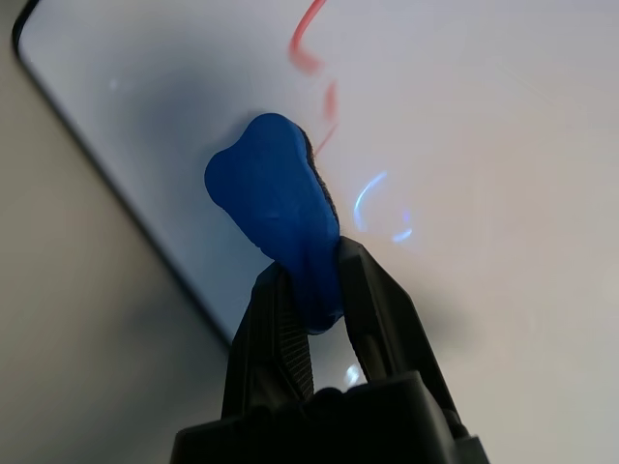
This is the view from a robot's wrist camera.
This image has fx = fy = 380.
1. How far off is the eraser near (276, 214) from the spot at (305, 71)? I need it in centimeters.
About 5.5 cm apart.
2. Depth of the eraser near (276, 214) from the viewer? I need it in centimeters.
The depth is 12.3 cm.
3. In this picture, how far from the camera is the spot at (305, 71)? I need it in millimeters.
Depth: 138 mm.
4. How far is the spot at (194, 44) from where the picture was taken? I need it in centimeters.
I'd say 14.7 cm.
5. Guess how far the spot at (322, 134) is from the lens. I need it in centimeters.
Roughly 14.2 cm from the viewpoint.
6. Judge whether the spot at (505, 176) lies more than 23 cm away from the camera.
no
